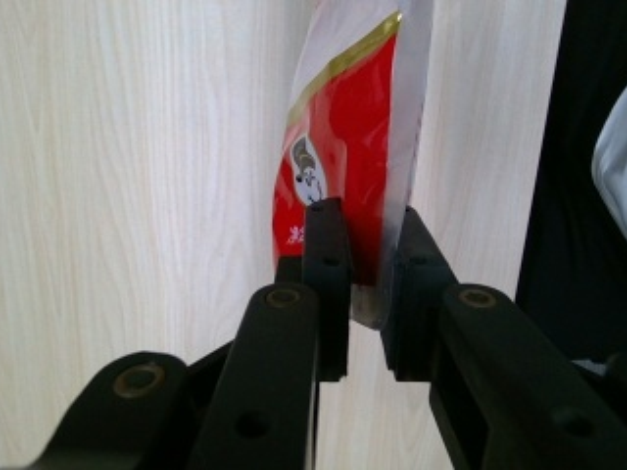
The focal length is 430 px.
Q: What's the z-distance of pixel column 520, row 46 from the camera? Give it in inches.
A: Roughly 12.0 inches.
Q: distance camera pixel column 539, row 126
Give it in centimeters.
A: About 31.3 centimeters.
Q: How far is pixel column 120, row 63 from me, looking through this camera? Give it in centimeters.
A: I'd estimate 35.9 centimeters.
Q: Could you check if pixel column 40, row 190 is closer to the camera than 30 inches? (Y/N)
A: Y
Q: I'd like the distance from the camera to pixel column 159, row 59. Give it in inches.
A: Around 13.9 inches.
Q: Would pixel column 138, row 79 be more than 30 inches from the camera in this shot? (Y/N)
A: N
